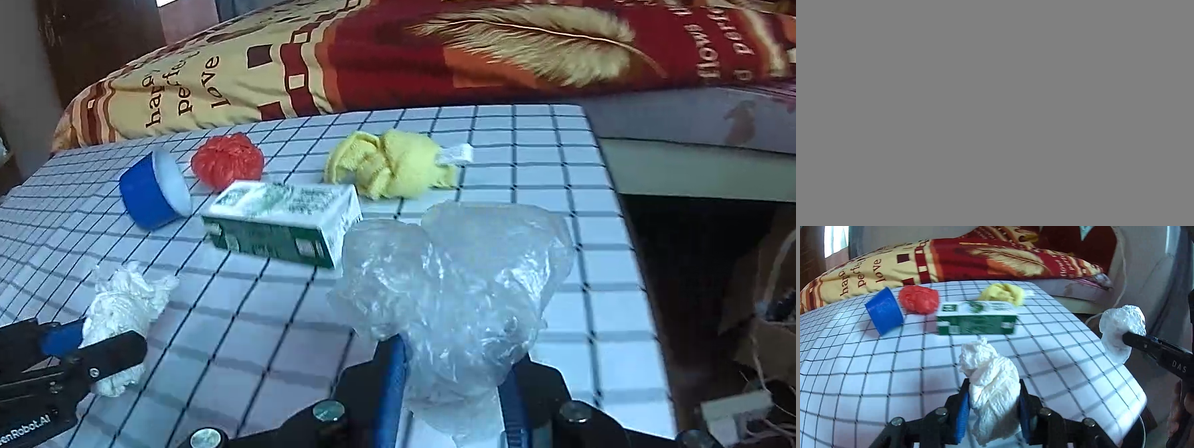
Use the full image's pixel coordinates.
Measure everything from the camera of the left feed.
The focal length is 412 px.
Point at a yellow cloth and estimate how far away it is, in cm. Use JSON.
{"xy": [390, 164], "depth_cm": 32.3}
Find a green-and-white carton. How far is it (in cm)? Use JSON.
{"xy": [282, 224], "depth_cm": 27.2}
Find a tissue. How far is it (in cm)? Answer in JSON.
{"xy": [122, 308], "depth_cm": 17.0}
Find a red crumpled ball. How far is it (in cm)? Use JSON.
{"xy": [227, 161], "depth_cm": 37.2}
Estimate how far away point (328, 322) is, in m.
0.24
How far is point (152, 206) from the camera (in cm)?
32.3
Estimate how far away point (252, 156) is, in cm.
37.8
